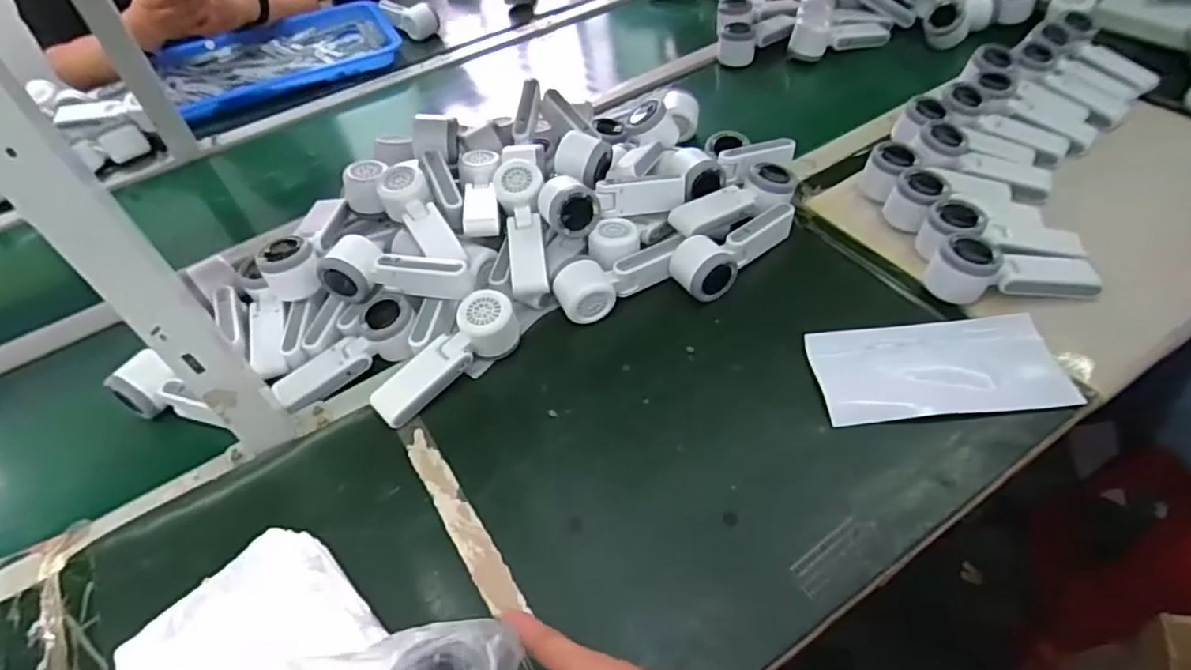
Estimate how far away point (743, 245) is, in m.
0.686
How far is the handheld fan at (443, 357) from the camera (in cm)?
64.6
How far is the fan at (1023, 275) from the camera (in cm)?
65.8
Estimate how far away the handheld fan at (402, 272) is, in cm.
67.8
